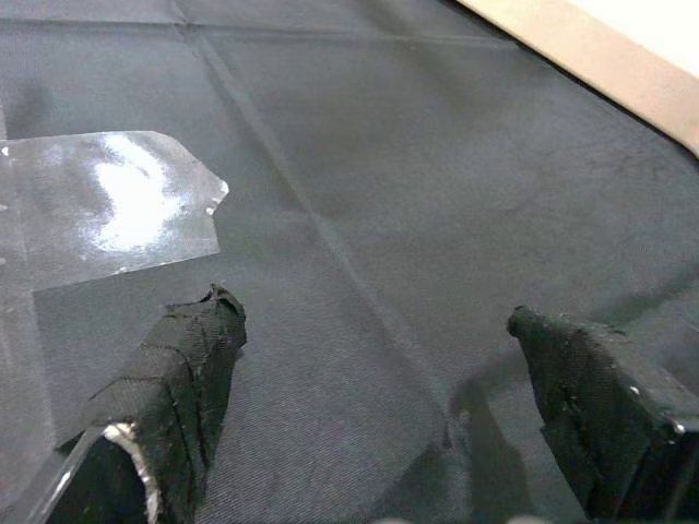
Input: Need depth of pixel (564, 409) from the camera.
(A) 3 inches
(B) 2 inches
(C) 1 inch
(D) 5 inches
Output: A
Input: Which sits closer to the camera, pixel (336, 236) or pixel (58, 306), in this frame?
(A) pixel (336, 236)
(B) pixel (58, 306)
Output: B
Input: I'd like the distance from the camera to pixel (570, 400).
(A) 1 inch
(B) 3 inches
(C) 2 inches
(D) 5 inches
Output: B
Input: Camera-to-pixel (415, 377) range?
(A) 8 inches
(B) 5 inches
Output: B
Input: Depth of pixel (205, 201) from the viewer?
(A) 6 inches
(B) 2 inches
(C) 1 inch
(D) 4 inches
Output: A
